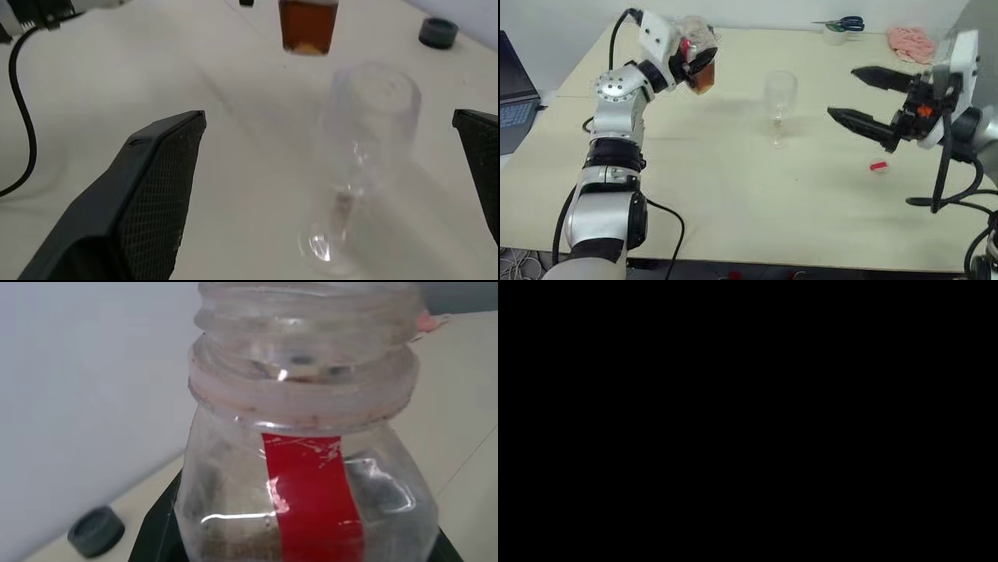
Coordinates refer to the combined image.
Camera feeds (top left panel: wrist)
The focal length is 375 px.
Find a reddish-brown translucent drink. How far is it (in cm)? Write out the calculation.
Location: (307, 26)
Edges: (281, 26), (332, 30)
Size in pixels = √((332 - 281)² + (30 - 26)²) = 51 px
Physical size ≈ 5.1 cm
Depth = focal length · physical size / size in pixels = 375 · 5.1 / 51 = 37.5 cm
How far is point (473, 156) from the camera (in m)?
0.10
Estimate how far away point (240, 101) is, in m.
0.48
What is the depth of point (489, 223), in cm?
8.7
